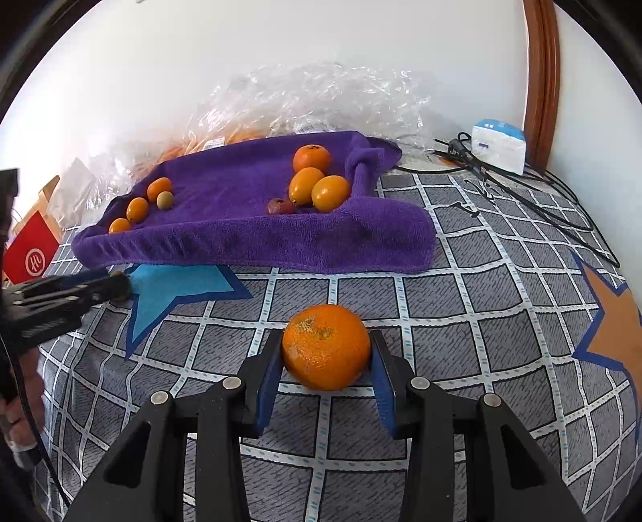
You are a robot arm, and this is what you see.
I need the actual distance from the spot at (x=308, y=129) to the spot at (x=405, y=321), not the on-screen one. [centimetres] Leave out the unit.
30.7

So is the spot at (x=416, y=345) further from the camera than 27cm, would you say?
no

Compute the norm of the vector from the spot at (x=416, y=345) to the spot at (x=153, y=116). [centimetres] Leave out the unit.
67.6

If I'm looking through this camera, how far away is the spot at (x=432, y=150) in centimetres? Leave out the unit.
30.5

